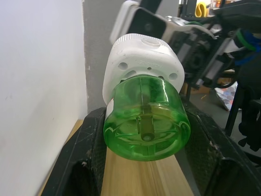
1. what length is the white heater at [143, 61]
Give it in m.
About 0.075 metres.
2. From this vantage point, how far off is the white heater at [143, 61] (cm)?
About 9.0 centimetres.
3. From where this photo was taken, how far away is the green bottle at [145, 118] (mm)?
About 69 millimetres.
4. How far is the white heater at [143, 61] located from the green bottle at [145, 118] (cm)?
About 3.6 centimetres.
